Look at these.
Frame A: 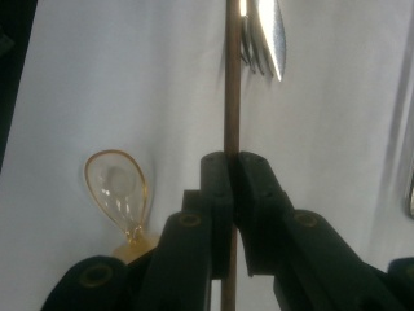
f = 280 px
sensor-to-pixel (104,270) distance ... 5.4 cm.
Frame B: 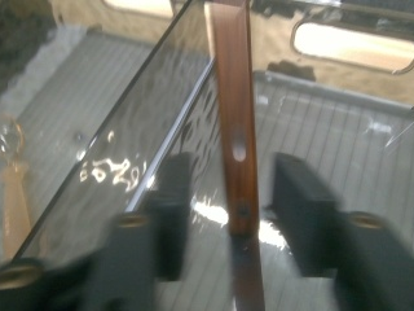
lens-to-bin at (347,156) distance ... 21.3 cm.
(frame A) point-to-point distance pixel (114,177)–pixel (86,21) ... 8.1 cm.
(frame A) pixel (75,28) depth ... 14.2 cm.
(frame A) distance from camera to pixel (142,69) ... 15.1 cm.
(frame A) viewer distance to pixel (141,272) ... 6.0 cm.
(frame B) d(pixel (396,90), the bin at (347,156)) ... 6.4 cm.
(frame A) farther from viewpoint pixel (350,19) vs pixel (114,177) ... Pixel (350,19).
